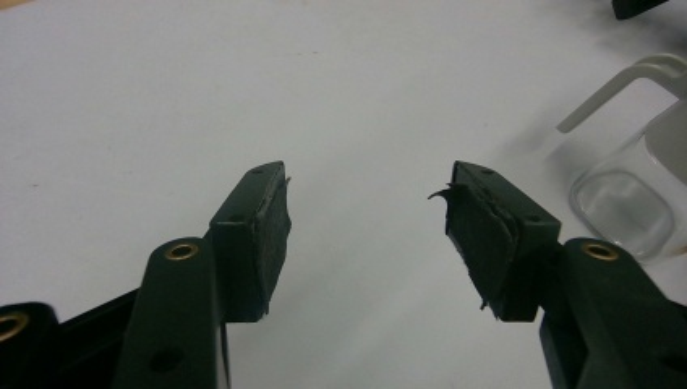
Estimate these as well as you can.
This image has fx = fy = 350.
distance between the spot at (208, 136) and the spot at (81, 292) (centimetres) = 11.8
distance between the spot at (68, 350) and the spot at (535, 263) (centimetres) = 9.4
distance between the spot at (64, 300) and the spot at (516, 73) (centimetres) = 37.5
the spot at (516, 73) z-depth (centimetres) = 32.2
